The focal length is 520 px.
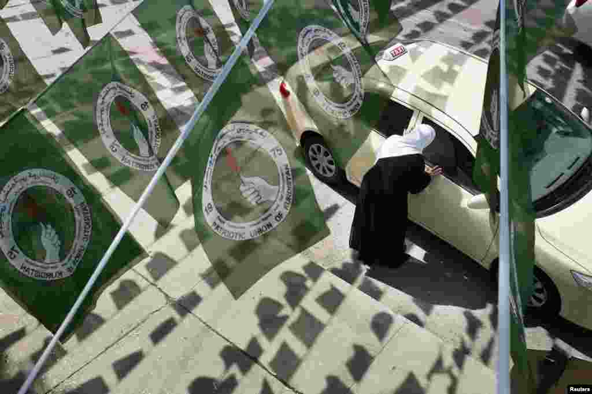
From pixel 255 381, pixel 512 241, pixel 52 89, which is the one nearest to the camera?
pixel 512 241

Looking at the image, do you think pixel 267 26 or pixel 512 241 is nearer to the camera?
pixel 512 241

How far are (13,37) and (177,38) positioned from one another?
228 centimetres

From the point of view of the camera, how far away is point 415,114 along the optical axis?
218 inches

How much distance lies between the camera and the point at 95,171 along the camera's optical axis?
3.84 m

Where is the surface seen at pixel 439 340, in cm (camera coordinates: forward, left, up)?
(494, -135, -135)

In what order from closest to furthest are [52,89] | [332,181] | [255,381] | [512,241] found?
[512,241] < [52,89] < [255,381] < [332,181]

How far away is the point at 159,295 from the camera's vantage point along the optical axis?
549 centimetres

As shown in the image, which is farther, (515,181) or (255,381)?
(255,381)

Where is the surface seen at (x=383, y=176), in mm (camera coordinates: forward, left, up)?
(5129, -850, 201)

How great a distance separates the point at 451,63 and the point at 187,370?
4.27 meters

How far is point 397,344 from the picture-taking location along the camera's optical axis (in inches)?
194

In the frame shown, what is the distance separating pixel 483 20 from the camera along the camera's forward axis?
995cm

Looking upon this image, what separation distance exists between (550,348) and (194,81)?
419cm

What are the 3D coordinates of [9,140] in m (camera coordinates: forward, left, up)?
(3.12, 1.70, 0.34)

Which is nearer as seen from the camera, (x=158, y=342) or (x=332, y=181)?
(x=158, y=342)

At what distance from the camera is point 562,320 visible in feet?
16.9

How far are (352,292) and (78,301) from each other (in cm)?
300

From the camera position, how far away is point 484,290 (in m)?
5.51

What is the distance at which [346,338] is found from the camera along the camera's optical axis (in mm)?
5012

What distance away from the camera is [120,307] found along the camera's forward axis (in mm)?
5375

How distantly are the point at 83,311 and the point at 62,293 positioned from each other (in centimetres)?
19

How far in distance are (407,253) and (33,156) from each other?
4049 mm
